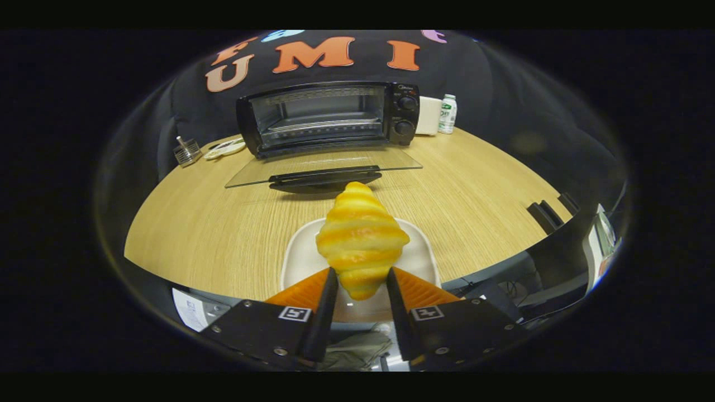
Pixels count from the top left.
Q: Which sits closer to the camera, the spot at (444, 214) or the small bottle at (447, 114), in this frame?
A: spot at (444, 214)
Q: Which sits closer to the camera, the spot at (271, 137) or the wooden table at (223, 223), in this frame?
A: wooden table at (223, 223)
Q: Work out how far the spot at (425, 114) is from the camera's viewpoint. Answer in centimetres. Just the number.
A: 30.6
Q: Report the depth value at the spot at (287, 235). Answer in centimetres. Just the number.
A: 18.0
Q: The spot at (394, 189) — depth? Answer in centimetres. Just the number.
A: 22.4
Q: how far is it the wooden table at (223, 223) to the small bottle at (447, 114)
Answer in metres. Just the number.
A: 0.670
